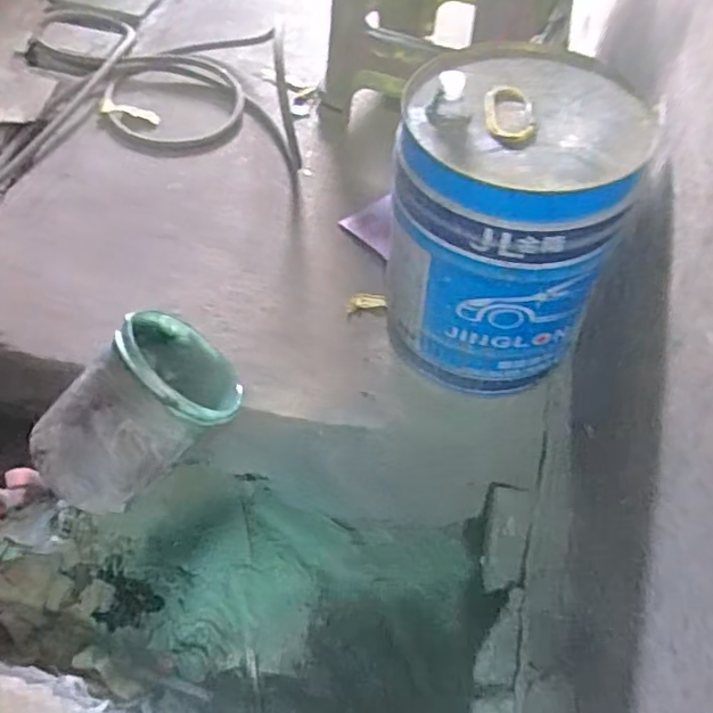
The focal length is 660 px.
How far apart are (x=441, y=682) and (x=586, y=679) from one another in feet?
1.01

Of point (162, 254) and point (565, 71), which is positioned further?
point (162, 254)

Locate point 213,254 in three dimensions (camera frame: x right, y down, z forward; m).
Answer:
(-0.233, -0.166, 1.071)

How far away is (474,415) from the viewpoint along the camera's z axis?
0.86 meters

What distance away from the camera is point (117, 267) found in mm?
1042

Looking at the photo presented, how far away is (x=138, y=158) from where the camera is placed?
1194 mm

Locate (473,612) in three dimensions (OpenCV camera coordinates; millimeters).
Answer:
(181, 395, 1016)

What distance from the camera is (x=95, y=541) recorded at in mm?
989

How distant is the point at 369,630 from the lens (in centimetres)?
91.1

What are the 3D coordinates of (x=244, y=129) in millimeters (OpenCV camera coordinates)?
(-210, -426, 1231)

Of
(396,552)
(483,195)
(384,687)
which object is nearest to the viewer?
(483,195)

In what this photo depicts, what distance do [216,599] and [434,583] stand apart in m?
0.34

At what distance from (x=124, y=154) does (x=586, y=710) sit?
43.74 inches

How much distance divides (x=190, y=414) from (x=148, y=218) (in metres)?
0.79

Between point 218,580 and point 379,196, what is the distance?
67.3cm

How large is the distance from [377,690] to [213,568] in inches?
10.97

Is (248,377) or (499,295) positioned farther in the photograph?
(248,377)

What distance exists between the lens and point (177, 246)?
3.522ft

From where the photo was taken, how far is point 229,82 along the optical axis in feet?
4.37

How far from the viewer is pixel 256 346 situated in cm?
93.8

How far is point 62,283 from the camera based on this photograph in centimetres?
102.2

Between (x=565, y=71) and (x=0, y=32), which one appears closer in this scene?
(x=565, y=71)

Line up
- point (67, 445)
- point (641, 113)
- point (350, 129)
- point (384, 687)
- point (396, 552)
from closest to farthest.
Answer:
point (67, 445)
point (641, 113)
point (384, 687)
point (396, 552)
point (350, 129)
